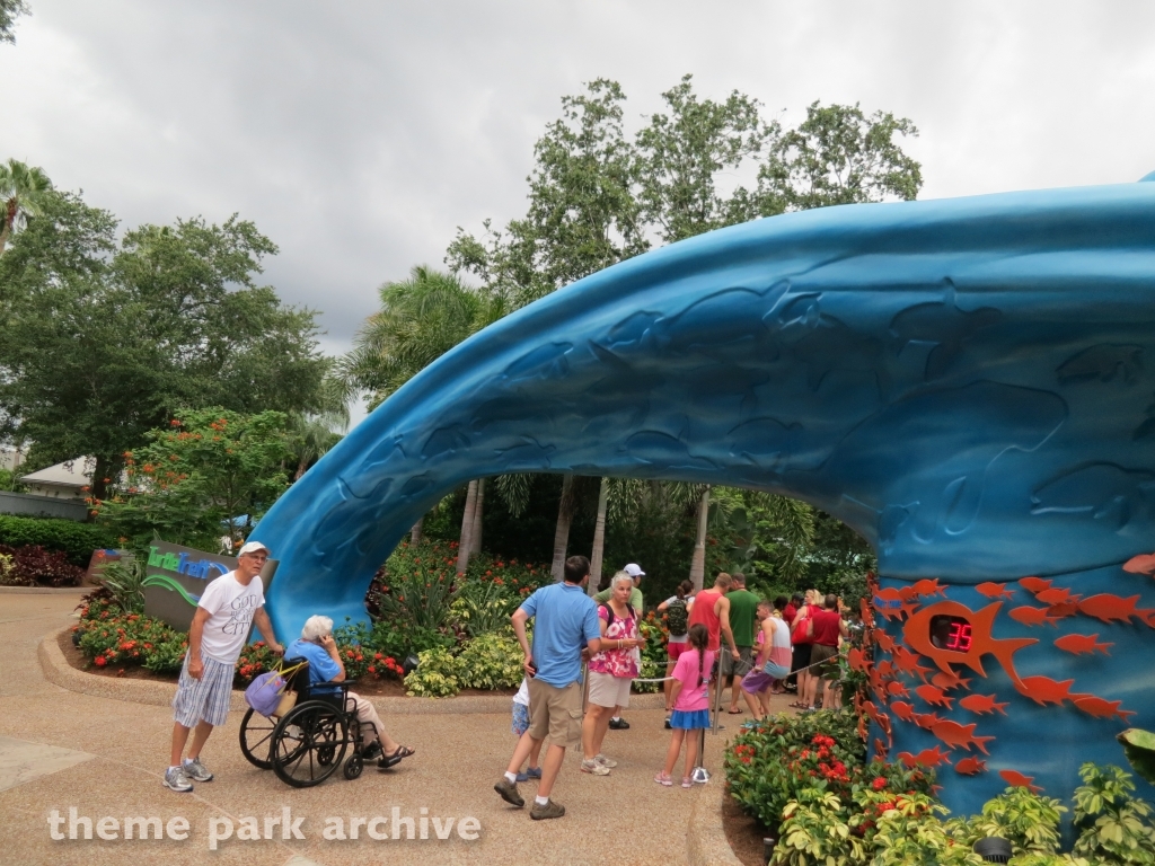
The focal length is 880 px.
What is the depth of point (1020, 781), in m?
4.664
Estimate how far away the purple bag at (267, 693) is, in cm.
552.0
